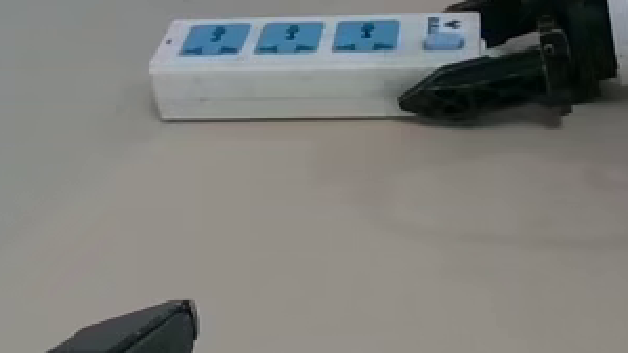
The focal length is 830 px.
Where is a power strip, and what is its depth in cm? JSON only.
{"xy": [255, 66], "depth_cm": 43.4}
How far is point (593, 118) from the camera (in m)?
0.425
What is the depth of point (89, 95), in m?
0.480
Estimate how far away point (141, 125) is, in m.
0.452
